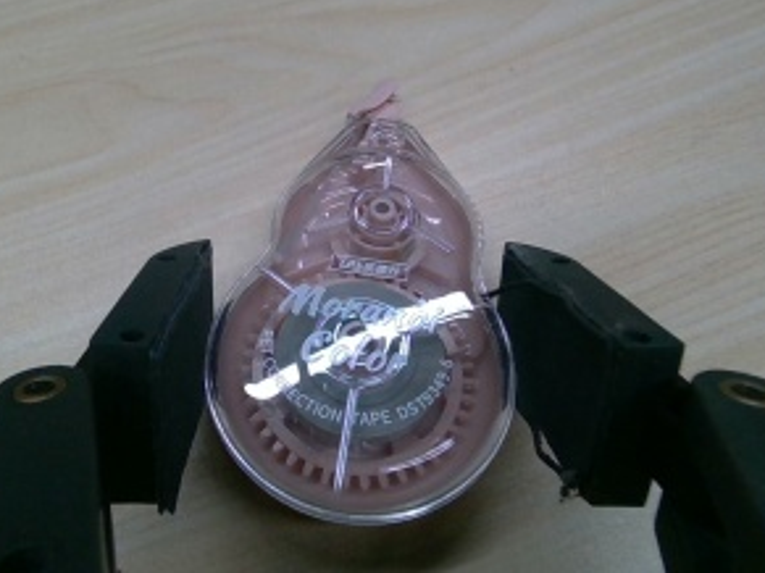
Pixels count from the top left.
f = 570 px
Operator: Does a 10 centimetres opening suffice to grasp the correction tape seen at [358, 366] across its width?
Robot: yes
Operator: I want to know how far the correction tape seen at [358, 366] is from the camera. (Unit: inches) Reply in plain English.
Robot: From where the picture was taken, the correction tape seen at [358, 366] is about 3.2 inches away.
